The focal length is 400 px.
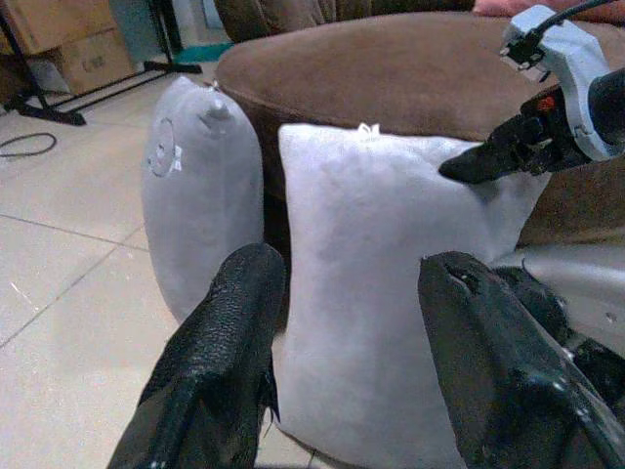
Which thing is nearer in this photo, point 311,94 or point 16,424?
point 311,94

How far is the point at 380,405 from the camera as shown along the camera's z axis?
1.342 feet

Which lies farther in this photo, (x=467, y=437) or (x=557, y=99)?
(x=557, y=99)

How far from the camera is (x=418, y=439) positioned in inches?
16.11

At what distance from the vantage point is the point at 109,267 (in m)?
0.84

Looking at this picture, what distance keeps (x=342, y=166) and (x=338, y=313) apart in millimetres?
147

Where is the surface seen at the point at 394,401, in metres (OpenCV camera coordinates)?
(0.076, 0.169, 0.400)

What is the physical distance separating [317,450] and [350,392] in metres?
0.17

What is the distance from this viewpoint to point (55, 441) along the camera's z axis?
22.13 inches

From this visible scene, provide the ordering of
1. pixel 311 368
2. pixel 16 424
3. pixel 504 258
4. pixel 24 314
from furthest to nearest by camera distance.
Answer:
pixel 24 314 → pixel 16 424 → pixel 311 368 → pixel 504 258

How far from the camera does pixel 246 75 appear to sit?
548 millimetres

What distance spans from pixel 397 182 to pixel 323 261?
11.1 centimetres

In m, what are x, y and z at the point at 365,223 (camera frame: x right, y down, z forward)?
(0.044, -0.010, 0.372)

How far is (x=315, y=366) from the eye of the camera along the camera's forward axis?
1.475 ft

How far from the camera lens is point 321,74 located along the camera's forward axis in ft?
1.58

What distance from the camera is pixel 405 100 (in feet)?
1.43

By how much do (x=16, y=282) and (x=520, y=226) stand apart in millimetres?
941

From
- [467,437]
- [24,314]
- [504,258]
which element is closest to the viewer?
[467,437]

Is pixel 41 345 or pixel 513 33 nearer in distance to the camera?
pixel 513 33

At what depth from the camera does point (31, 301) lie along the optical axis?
0.78m

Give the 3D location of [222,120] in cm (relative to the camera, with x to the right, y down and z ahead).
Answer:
(-10.6, -12.4, 43.7)

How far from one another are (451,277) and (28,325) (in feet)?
2.87

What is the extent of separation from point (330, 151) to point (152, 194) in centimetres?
25.2
